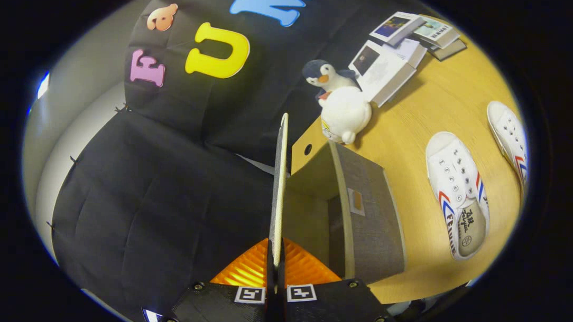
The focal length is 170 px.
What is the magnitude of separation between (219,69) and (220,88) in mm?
128

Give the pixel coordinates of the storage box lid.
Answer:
(278, 186)

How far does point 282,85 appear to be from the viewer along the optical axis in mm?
756

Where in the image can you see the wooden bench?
(424, 117)

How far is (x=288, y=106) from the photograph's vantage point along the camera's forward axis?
84.6 cm

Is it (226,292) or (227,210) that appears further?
(227,210)

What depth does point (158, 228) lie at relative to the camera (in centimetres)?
61.9

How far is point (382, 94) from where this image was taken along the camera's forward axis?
34.6 cm

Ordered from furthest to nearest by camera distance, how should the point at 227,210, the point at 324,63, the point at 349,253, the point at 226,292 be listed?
the point at 227,210
the point at 324,63
the point at 349,253
the point at 226,292

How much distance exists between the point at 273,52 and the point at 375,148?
0.612 m

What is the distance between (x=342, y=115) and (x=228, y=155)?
0.837 meters

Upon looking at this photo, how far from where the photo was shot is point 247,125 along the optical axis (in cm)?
97.8

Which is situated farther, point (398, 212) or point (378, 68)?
point (378, 68)

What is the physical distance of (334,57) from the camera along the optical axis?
0.597m

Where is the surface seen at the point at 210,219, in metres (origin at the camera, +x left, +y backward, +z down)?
(0.397, -0.802, 0.349)

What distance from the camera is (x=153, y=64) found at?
61.7 cm

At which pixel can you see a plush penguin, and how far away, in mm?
(341, 105), 428 mm

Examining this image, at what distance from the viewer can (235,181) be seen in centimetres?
99.7

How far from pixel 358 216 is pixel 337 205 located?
0.784ft

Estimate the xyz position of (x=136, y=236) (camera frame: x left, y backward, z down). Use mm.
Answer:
(716, -515, 405)
